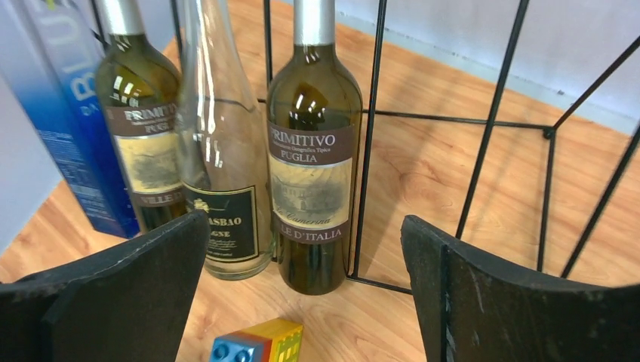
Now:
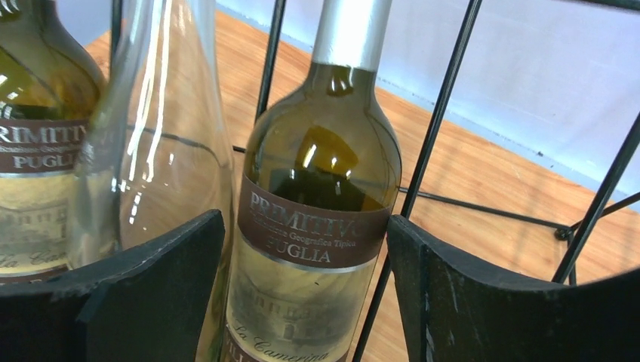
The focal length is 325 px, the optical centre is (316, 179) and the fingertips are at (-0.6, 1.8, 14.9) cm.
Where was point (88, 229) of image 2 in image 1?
[188, 165]
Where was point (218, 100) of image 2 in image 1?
[242, 73]
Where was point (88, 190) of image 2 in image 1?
[184, 141]
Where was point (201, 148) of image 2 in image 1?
[238, 105]
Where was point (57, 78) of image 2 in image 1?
[155, 78]
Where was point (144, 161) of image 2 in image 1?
[208, 118]
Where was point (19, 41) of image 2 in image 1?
[132, 60]
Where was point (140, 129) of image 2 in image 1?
[202, 99]
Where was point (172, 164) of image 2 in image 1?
[223, 117]
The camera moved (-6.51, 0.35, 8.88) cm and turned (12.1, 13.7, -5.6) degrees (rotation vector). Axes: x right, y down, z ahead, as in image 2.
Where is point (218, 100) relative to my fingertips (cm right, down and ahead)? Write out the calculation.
Same point in image 1: (242, 73)
Lens distortion: small
With the camera's turn undone = (242, 73) rotated by (-12.1, -13.7, 5.6) degrees = (168, 129)
Disparity in x = 168 − 218 = -50 px
Pixels from centre = 168 − 316 = -148 px
Depth = (focal length × move right − pixels from centre × move ahead) / disparity = (325 × (-6.51) − (-148) × 8.88) / (-50) = (-2115.75 − (-1314.24)) / (-50) = -801.51 / (-50) = 16.0 cm
Right of the camera = (x − centre x) × depth / focal length = (218 − 316) × 16.0 / 325 = -4.8 cm
Down from the camera = (y − centre y) × depth / focal length = (100 − 179) × 16.0 / 325 = -3.9 cm
From the fingertips = (right, down, depth) − fingertips = (-4.8, -3.9, 16.0) − (-0.6, 1.8, 14.9) = (-4.2, -5.7, 1.1) cm
Is that point where the fingertips would close? no
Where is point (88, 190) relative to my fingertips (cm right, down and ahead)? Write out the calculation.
Same point in image 1: (184, 141)
Lens distortion: small
With the camera's turn undone = (184, 141) rotated by (-12.1, -13.7, 5.6) degrees = (85, 191)
Disparity in x = 85 − 88 = -3 px, too small to triangulate
Estimated depth ≈ 14.6 cm
Right of the camera ≈ -10.4 cm
Down from the camera ≈ 0.5 cm
From the fingertips = (right, down, depth) − fingertips = (-10.4, 0.5, 14.6) − (-0.6, 1.8, 14.9) = (-9.8, -1.3, -0.3) cm
Is that point where the fingertips would close? no
